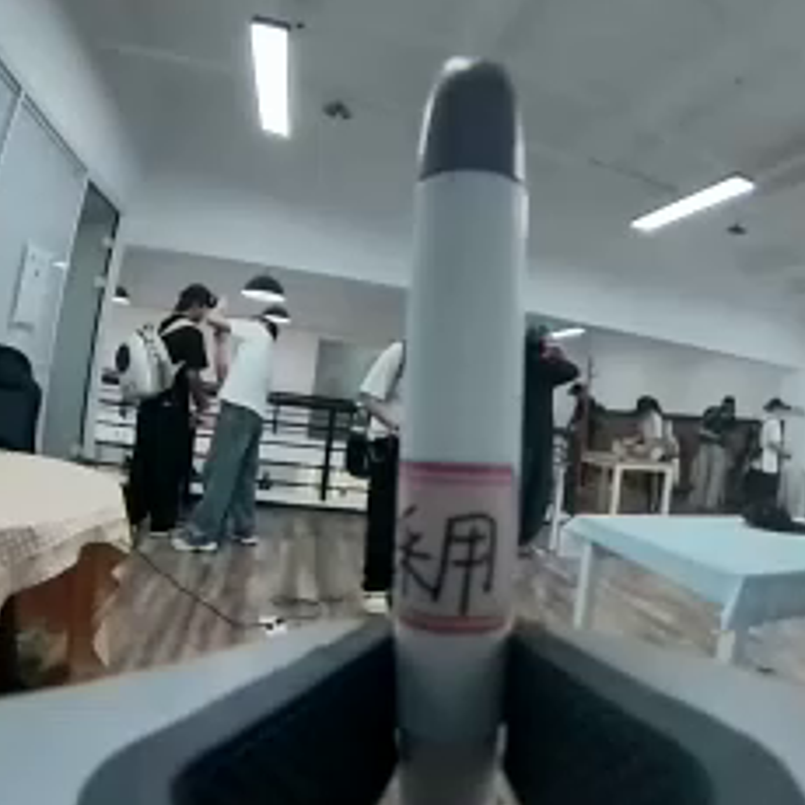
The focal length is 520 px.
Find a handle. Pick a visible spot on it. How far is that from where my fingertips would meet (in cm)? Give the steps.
Where the fingertips would meet: pixel (429, 609), depth ≈ 10.7 cm
Handle: pixel (463, 334), depth ≈ 9.8 cm
Forward = object depth - fingertip depth = 9.8 - 10.7 = -0.9 cm
Right of the fingertips ≈ 0.7 cm
Down from the fingertips ≈ -5.8 cm
Total distance = √(forward² + right² + down²) = √((-0.9)² + 0.7² + (-5.8)²) = 5.9 cm
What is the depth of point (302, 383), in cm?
500.9
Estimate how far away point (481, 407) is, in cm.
9.7
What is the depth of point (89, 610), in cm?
139.5
